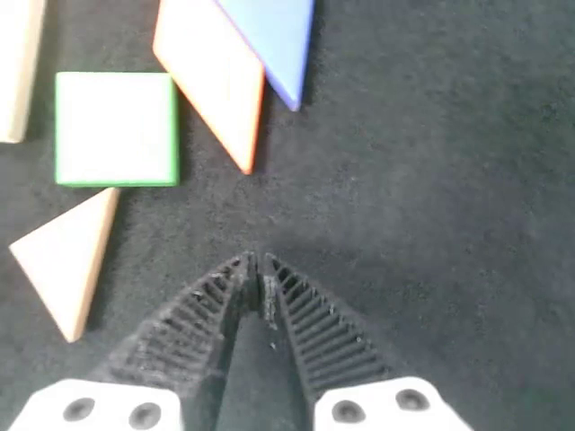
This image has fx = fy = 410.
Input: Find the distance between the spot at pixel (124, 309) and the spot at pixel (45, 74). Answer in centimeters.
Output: 8.0 cm
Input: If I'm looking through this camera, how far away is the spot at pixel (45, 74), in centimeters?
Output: 13.2 cm
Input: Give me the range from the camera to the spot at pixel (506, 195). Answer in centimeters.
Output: 14.0 cm
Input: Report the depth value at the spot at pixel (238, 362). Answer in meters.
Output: 0.132 m
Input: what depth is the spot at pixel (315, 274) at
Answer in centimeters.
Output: 13.4 cm
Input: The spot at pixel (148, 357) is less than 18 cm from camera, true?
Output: yes
